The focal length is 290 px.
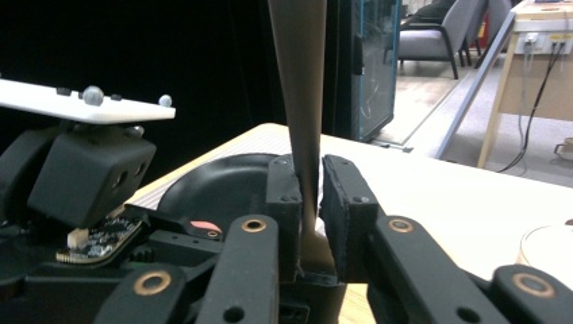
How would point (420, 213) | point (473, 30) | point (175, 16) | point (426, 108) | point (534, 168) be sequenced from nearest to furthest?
point (420, 213)
point (175, 16)
point (534, 168)
point (426, 108)
point (473, 30)

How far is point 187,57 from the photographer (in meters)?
1.206

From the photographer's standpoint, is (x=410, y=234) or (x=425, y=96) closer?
(x=410, y=234)

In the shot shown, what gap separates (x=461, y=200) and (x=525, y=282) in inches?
14.55

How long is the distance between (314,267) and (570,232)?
20.7 centimetres

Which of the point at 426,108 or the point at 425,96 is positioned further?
the point at 425,96

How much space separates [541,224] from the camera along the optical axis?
0.325 meters

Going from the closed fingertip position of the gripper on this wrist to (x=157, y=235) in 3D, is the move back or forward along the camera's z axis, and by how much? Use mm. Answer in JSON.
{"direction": "forward", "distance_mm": 23}

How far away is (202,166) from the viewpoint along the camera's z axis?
46.7cm

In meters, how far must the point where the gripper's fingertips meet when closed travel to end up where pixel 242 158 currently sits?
0.376

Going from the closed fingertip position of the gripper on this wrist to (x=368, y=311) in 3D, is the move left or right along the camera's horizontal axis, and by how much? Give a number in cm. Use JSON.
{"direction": "right", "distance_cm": 6.5}

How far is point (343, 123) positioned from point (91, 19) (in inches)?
45.02

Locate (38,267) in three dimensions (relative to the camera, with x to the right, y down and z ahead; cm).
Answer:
(-8.0, 3.4, 9.4)

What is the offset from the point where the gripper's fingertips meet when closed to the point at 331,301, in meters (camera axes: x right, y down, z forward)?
(0.010, 0.051, 0.009)

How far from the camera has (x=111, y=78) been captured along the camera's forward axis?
1006mm

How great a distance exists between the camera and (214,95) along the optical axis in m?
1.356

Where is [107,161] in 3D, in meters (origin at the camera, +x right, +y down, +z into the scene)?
(-0.063, 0.000, 0.104)

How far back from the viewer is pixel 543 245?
0.209 m

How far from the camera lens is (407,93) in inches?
105.64

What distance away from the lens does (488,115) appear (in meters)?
2.107

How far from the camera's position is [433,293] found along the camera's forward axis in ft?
0.166

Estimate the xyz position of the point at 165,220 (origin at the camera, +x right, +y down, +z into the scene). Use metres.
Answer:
(-0.061, 0.030, 0.150)

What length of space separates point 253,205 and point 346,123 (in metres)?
1.233

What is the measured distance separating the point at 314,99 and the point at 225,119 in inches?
55.92

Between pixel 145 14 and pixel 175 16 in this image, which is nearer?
pixel 145 14

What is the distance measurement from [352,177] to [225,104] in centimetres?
139.6

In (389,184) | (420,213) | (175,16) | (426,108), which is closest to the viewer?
(420,213)
